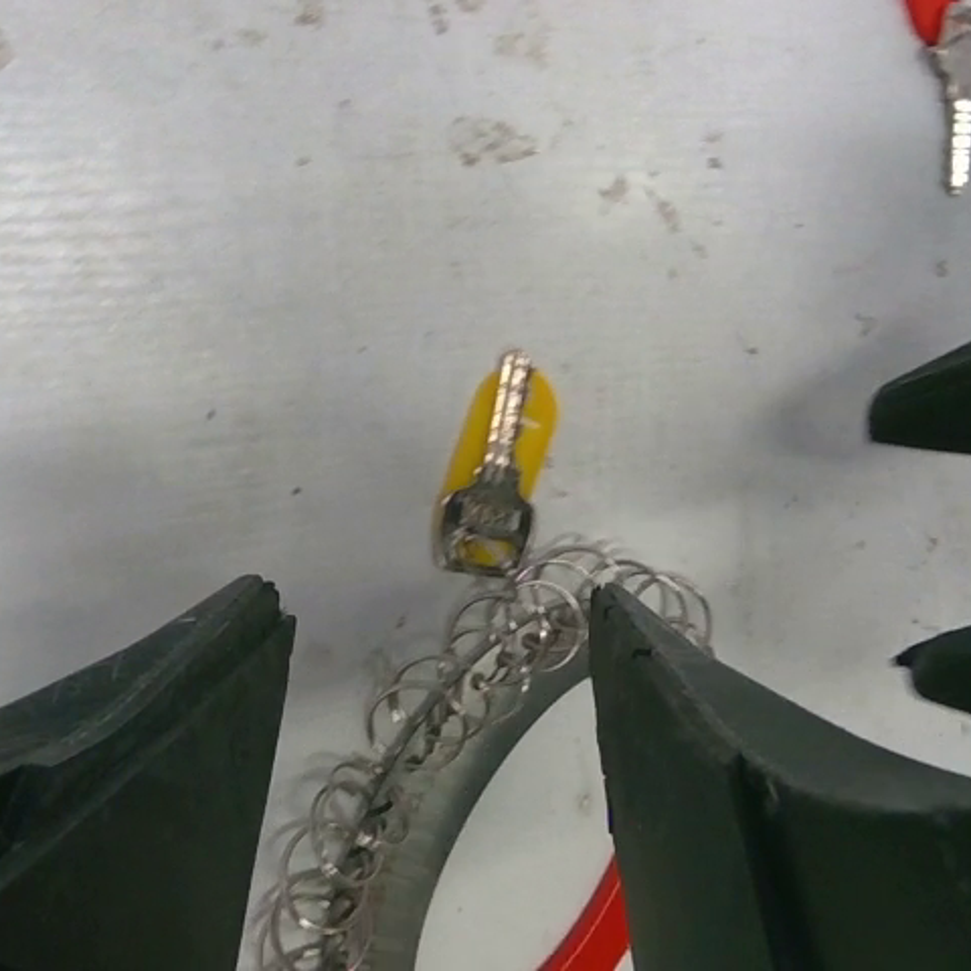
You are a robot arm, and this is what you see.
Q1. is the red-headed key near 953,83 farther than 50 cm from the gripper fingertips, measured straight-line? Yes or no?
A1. No.

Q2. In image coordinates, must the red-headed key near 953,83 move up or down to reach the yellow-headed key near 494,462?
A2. Down.

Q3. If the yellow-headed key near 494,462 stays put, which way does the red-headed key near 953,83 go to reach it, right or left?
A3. Left.

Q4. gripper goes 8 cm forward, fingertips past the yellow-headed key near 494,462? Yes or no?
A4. Yes.

